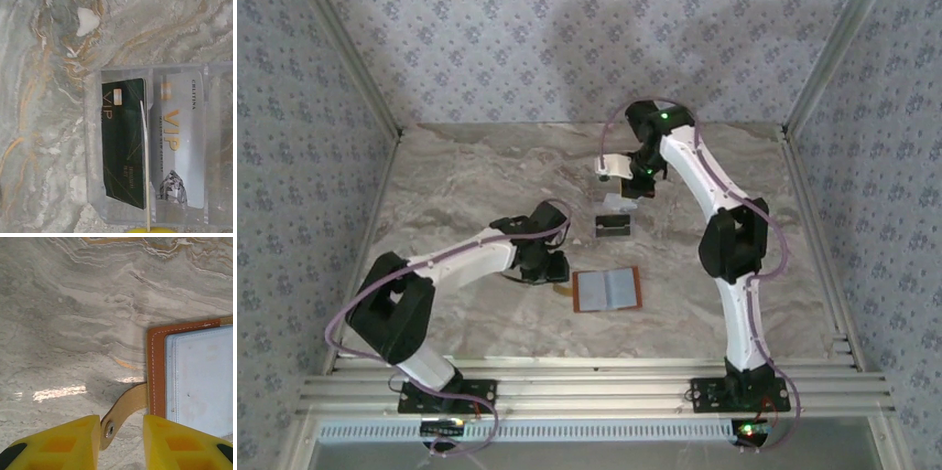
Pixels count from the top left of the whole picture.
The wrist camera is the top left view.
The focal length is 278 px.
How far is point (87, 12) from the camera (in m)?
0.21
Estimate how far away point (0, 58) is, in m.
0.21
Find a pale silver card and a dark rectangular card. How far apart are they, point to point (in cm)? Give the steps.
Pale silver card: pixel (180, 143), depth ≈ 17.7 cm
Dark rectangular card: pixel (125, 147), depth ≈ 19.0 cm
Offset in the image plane ≈ 3.6 cm
Depth offset = 19.0 - 17.7 = 1.3 cm
Distance = √(offset in the image plane² + depth offset²) = √(3.6² + 1.3²) = 3.8 cm
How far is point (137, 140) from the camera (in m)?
0.18
